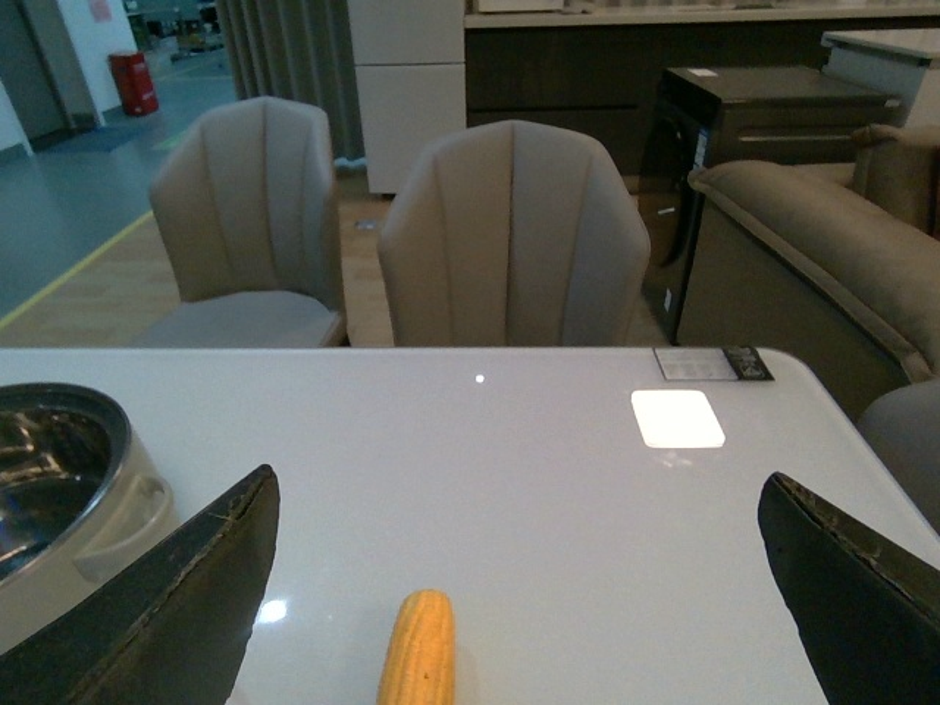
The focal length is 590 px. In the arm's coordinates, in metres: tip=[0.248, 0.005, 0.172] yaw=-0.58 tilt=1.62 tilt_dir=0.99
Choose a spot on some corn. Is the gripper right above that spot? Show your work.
Corn: at (419, 652)
Going straight down, the gripper lands: below the picture
Error right in the picture ≈ -0.048 m
Error up in the picture ≈ 0.166 m
Picture right, in the arm's axes = (cos(yaw), sin(yaw)) = (cos(-0.58), sin(-0.58)) = (0.836, -0.548)
Picture up, in the arm's axes = (-sin(yaw), cos(yaw)) = (0.548, 0.836)
Move = error right × picture right + error up × picture up = -0.048 × (0.836, -0.548) + 0.166 × (0.548, 0.836) = (0.051, 0.165) m
Goal = tip + move = (0.248, 0.005) + (0.051, 0.165) = (0.299, 0.170) m
Length of the move = √(0.051² + 0.165²) = 0.173 m
Lined up (within 0.02 m)? 0.173 ≥ 0.02, so no
